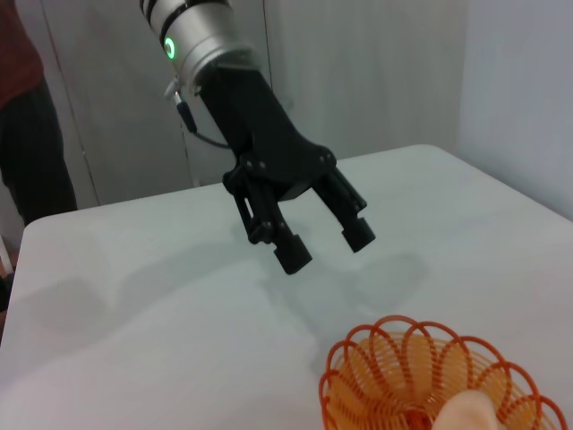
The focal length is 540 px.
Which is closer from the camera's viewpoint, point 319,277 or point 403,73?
point 319,277

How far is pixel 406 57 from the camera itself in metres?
1.16

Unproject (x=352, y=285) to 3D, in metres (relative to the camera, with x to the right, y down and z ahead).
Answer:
(0.061, 0.071, 0.558)

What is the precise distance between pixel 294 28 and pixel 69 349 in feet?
5.01

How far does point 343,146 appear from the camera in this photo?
5.290 feet

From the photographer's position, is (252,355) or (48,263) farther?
(48,263)

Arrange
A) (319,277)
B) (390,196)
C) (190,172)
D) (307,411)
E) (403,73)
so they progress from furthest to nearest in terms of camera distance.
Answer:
(190,172) > (403,73) > (390,196) > (319,277) > (307,411)

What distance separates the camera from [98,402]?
433 millimetres

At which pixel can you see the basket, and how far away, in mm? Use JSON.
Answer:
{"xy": [393, 354], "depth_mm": 394}

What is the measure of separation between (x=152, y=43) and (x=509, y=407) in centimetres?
189.3

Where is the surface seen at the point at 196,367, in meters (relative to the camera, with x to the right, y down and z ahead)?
(-0.082, 0.128, 0.463)

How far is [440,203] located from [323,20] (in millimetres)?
1020

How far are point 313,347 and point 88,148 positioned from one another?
1.90 metres

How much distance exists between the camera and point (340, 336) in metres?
0.49

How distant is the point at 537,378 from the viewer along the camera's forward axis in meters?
0.44

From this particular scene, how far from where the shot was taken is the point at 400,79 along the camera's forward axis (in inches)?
47.10

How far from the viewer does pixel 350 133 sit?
1538mm

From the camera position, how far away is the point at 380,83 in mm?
1294
